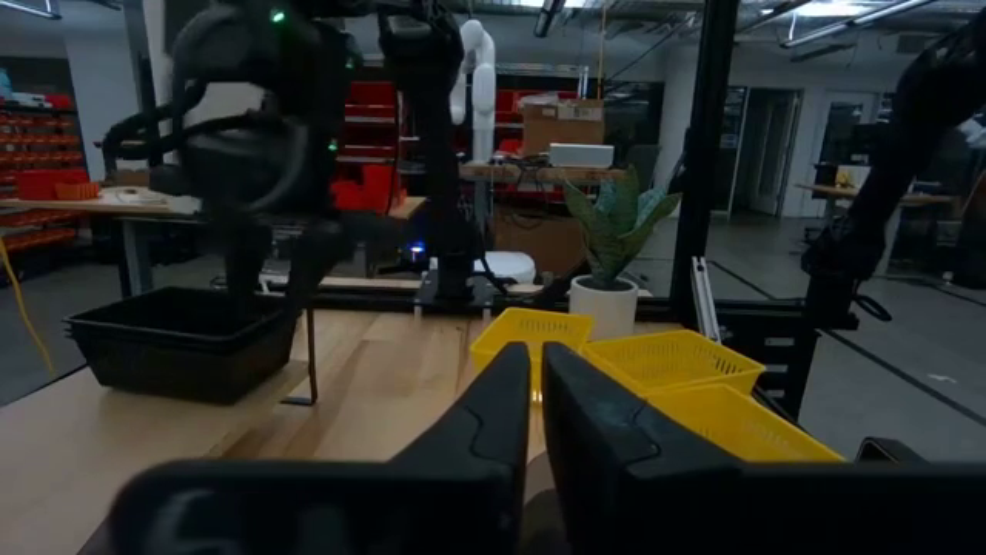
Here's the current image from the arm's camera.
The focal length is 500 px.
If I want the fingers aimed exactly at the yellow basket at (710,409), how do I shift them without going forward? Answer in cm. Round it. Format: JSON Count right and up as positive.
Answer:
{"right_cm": 19, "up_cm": -21}
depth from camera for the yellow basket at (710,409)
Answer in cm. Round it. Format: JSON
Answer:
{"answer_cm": 46}
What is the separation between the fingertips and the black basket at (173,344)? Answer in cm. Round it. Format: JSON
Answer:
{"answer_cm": 39}
